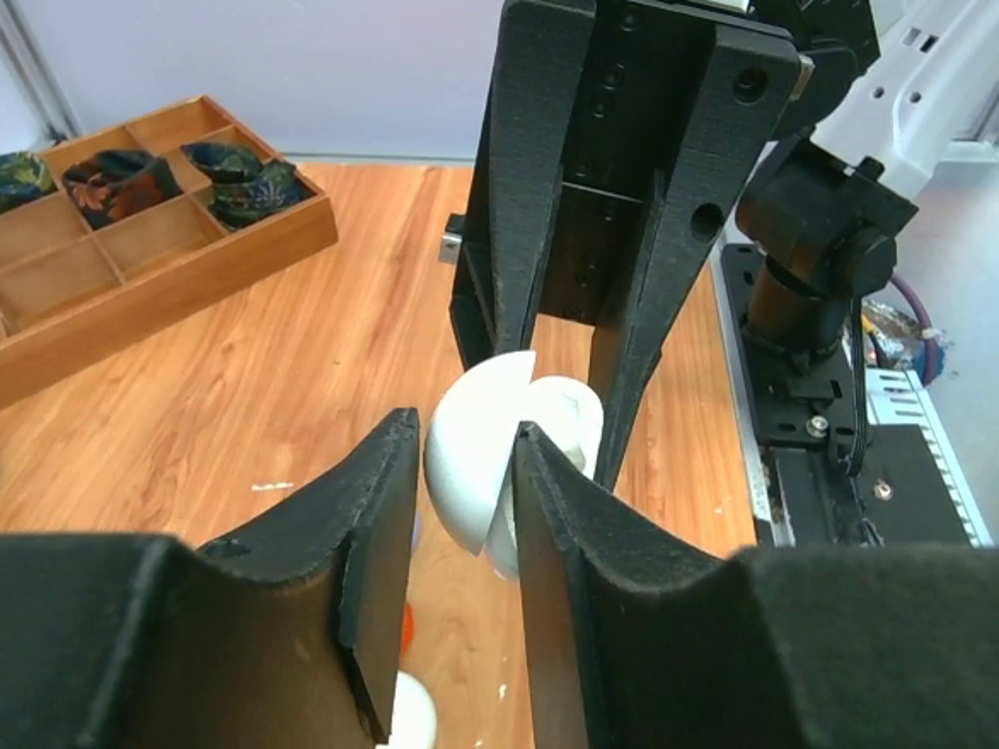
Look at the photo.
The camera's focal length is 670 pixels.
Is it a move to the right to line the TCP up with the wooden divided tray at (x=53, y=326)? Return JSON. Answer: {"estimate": false}
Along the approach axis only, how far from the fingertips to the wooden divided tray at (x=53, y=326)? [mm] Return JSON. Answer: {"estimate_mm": 221}
